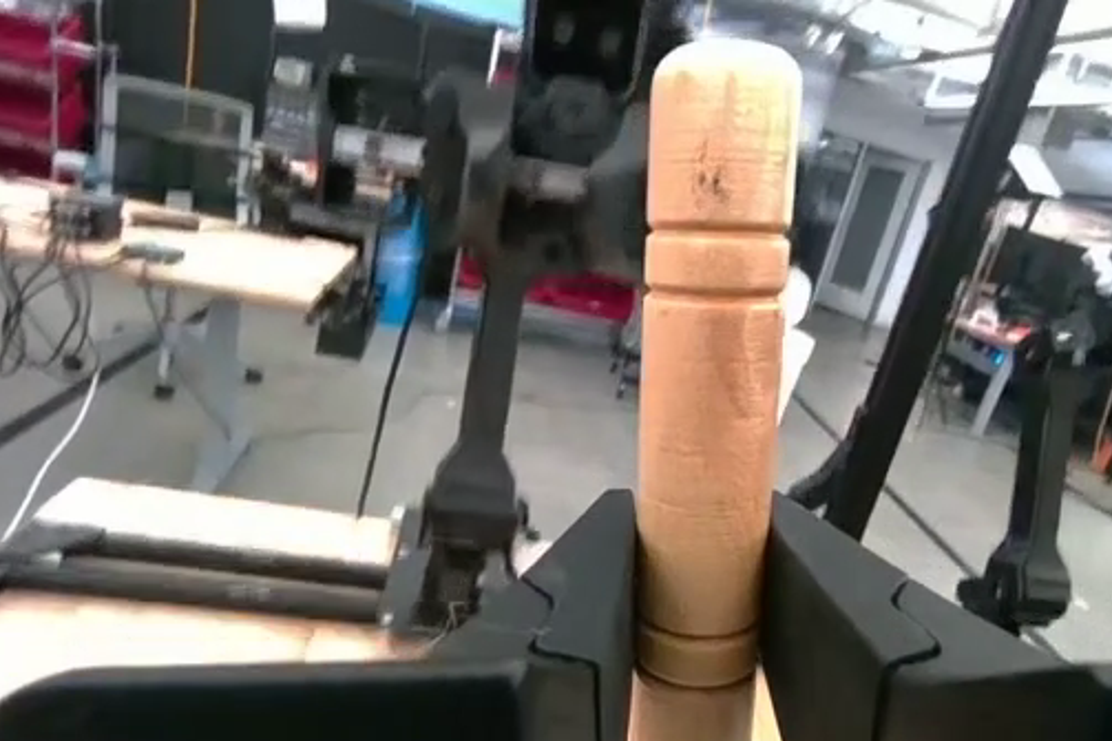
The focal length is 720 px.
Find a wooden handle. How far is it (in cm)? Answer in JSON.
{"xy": [724, 129], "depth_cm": 7.6}
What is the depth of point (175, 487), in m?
2.27
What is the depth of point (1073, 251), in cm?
518.7
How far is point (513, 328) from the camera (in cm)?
64.4
